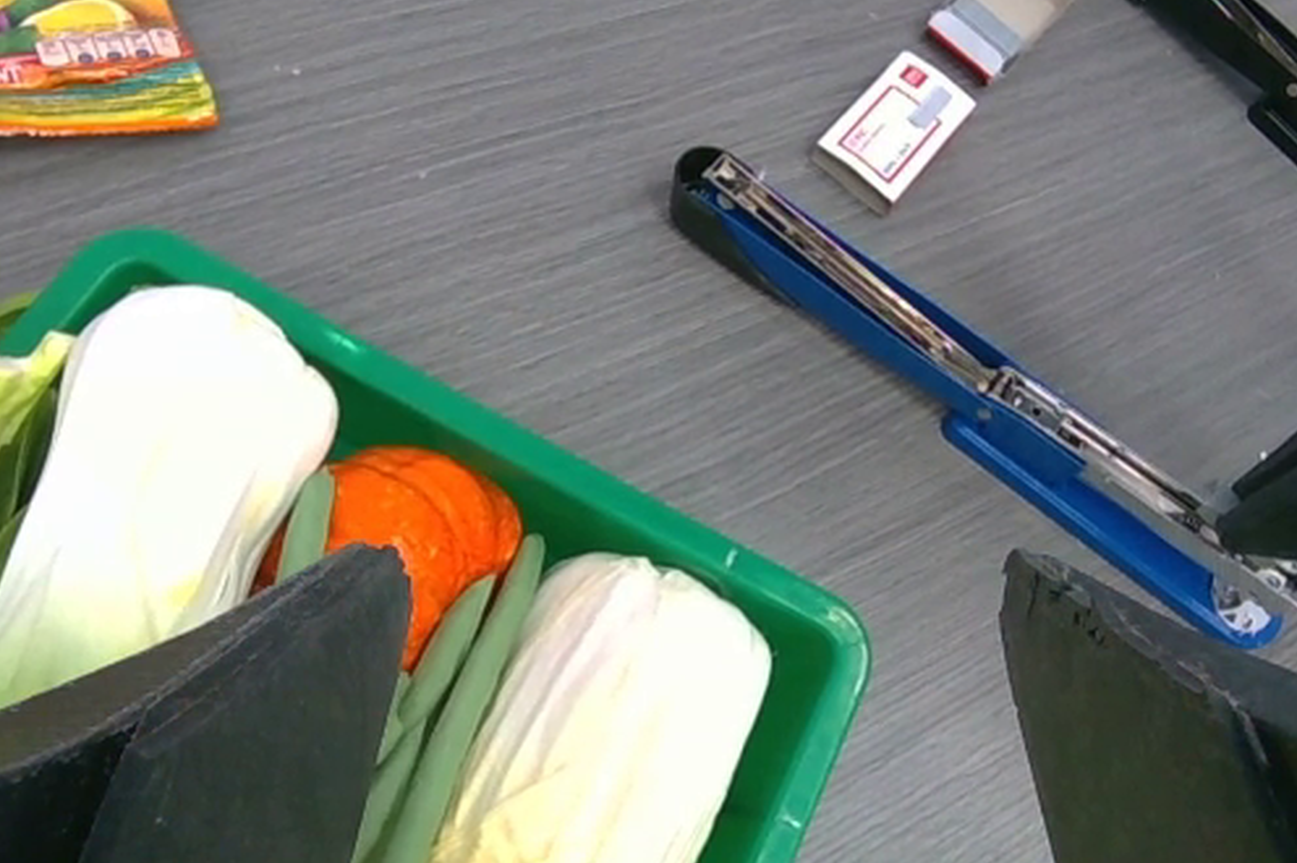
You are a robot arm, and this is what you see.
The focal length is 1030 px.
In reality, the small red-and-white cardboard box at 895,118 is 0.04 metres wide.
